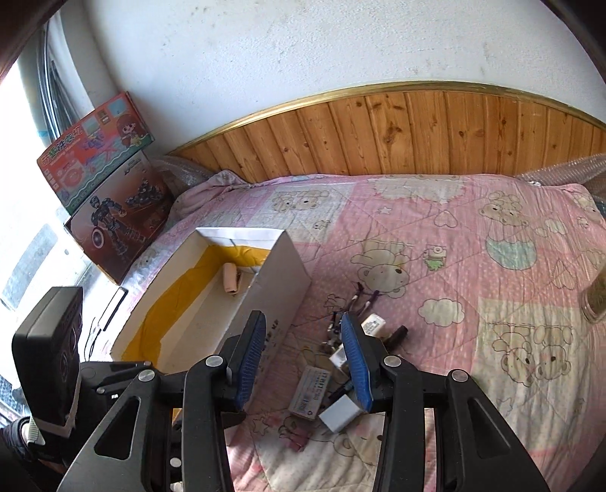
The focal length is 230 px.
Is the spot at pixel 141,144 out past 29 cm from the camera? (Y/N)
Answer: Y.
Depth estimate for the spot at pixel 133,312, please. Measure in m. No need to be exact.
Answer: 0.32 m.
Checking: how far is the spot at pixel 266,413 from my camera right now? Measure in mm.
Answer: 271 mm.
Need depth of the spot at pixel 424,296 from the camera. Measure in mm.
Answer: 314 mm.
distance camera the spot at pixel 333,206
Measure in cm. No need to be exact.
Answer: 55 cm.
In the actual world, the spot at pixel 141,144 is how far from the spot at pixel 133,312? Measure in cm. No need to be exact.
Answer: 78 cm.
